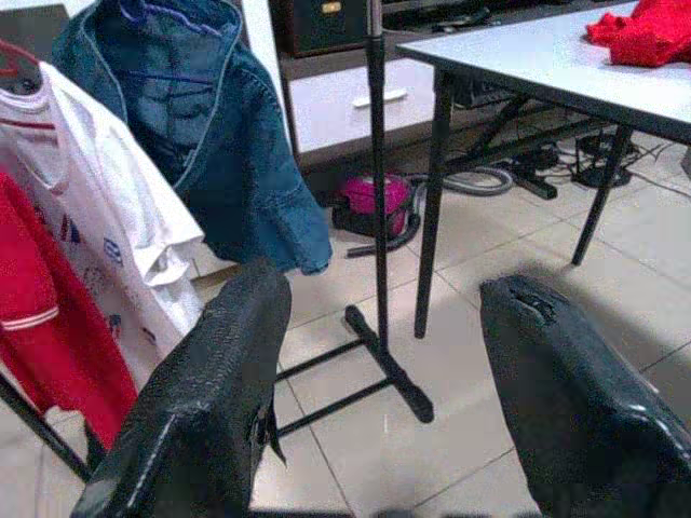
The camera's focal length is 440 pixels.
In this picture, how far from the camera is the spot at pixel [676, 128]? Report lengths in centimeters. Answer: 40.5 cm.
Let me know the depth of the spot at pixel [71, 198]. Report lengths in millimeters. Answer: 498 mm.
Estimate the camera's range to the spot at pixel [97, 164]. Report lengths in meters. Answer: 0.435 m.
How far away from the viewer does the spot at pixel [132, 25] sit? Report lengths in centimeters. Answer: 48.4 cm.
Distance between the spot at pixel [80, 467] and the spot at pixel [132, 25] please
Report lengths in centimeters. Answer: 74.3 cm.
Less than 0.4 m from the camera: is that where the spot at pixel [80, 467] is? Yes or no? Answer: No.
